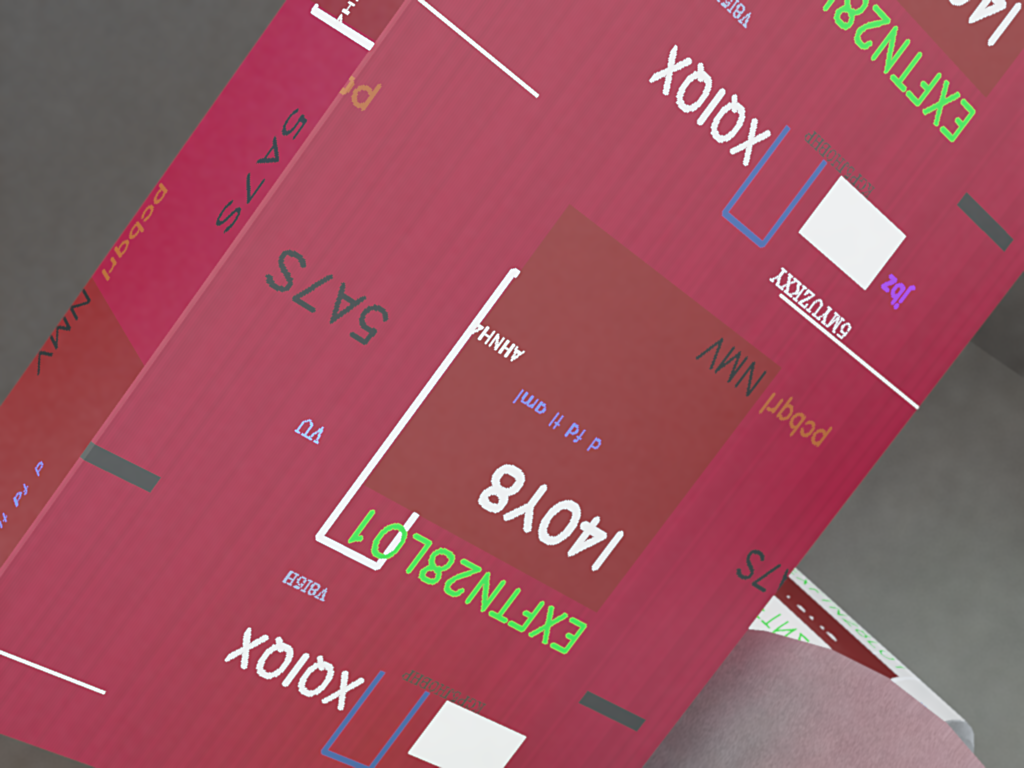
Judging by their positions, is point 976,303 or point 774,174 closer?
point 774,174

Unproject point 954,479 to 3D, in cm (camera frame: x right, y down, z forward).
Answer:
(19.9, 4.3, 68.9)

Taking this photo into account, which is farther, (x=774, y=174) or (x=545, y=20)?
(x=774, y=174)

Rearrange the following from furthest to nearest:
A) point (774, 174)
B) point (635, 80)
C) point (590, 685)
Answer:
point (590, 685) → point (774, 174) → point (635, 80)

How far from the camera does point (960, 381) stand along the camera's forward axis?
0.72m

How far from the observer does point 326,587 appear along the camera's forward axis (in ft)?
1.20

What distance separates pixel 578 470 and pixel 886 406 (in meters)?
0.10

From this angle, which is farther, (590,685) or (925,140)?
(590,685)

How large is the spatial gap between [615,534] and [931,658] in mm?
286

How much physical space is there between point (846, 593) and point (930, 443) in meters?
0.09

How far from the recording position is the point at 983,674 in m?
0.62

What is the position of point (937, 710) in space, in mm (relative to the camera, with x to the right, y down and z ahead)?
(152, 116, 546)

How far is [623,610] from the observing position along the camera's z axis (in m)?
0.41

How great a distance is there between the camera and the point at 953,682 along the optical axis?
623mm

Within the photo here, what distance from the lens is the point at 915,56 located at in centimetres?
37.7

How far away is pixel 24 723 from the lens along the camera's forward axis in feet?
1.13

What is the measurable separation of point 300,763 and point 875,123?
8.45 inches

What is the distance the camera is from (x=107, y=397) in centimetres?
32.9

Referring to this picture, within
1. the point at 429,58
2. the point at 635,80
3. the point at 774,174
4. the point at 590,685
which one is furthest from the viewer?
the point at 590,685

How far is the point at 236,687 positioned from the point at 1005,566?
0.40m

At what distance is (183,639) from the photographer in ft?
1.16

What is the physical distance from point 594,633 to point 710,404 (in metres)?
0.07

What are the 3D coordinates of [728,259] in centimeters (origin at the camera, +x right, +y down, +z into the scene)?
(5.3, -3.1, 37.7)
